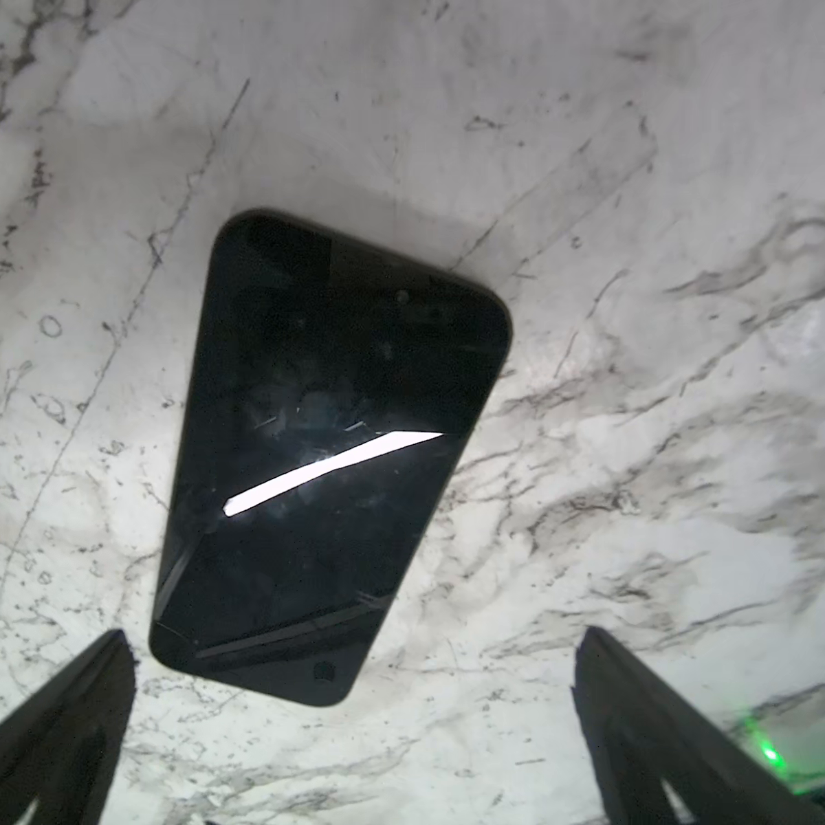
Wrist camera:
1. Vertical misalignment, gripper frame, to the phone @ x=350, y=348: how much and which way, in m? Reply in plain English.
0.047 metres up in the wrist view.
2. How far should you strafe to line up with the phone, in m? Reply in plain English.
Close to 0.002 metres left.
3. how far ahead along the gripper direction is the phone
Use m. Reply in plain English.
Roughly 0.047 metres ahead of the tips.
